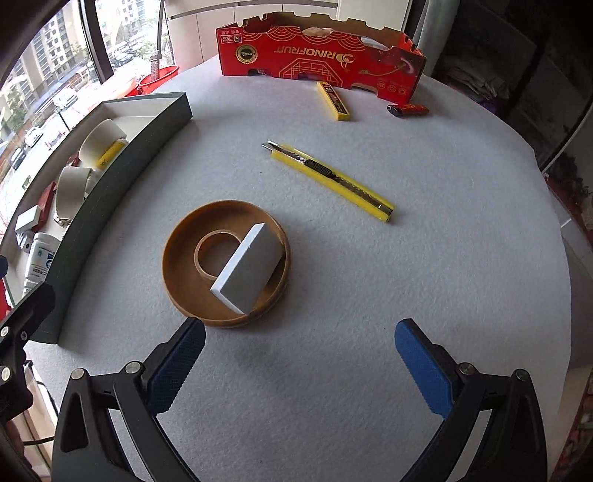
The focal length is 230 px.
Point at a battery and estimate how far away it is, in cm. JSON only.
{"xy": [408, 108], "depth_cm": 23.4}
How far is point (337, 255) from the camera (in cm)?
15.3
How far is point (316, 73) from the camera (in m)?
0.246
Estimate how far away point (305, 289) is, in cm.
14.2
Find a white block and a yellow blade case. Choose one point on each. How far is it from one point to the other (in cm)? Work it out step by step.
White block: pixel (248, 273), depth ≈ 11.9 cm
Yellow blade case: pixel (334, 101), depth ≈ 22.3 cm
Offset in the image plane ≈ 20.0 cm
Depth offset = 22.3 − 11.9 = 10.4 cm
Distance = √(offset in the image plane² + depth offset²) = √(20.0² + 10.4²) = 22.5 cm
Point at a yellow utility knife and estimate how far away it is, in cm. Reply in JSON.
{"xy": [330, 180], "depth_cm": 16.9}
